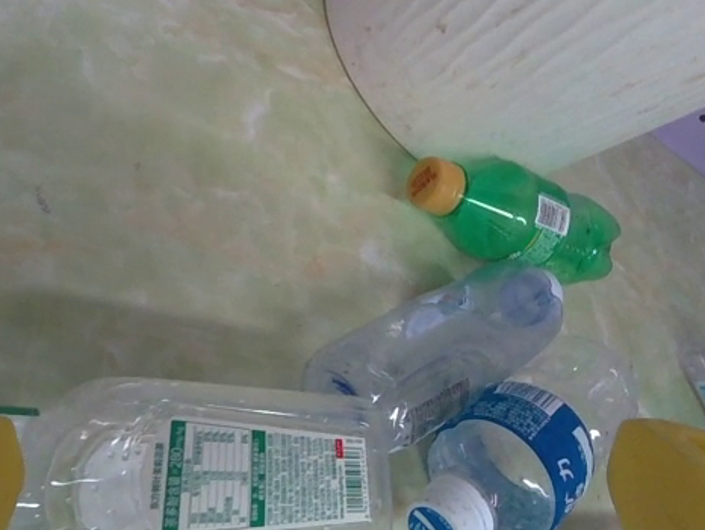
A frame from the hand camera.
**Perspective aside, which is smaller, the green bottle at (500, 211) or the white cap at (453, 521)?
A. the white cap B. the green bottle**
A

**Would the white-capped bottle at (513, 464) have to shift to the right or to the left to be centred horizontally in the shot?
A. left B. right**
A

**Could you work out how the white-capped bottle at (513, 464) must move to reach the white cap at (453, 521), in terms of the camera's left/right, up/down and forward/back?
A. 31 mm to the right, 14 mm down, 22 mm back B. 31 mm to the left, 14 mm down, 22 mm back**
B

